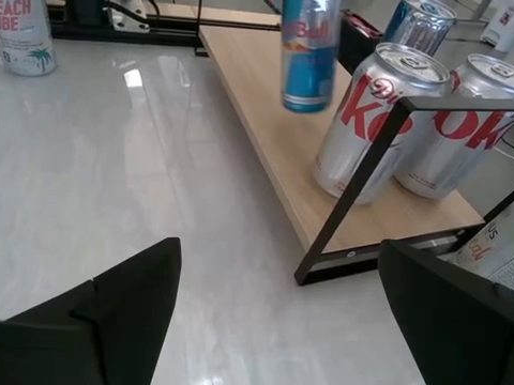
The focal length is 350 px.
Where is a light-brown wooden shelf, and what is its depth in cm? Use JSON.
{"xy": [261, 128], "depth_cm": 37.5}
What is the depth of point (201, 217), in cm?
33.8
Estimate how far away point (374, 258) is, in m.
0.344
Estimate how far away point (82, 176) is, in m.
0.342
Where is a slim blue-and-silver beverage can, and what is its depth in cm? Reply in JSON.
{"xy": [308, 56], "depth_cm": 32.1}
